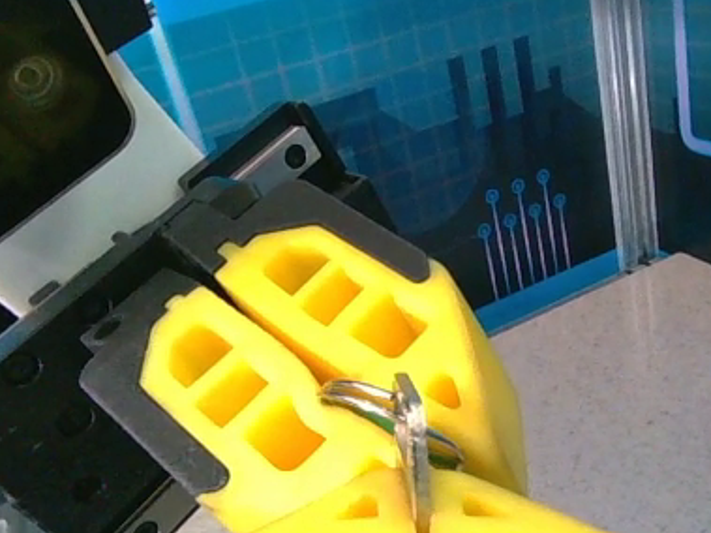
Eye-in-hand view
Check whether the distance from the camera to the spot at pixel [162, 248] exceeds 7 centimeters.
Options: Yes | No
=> Yes
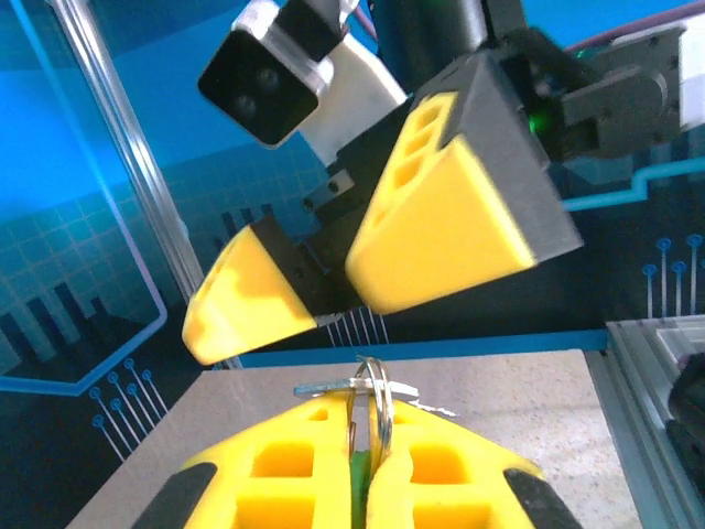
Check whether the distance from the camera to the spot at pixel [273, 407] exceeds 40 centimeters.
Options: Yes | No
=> Yes
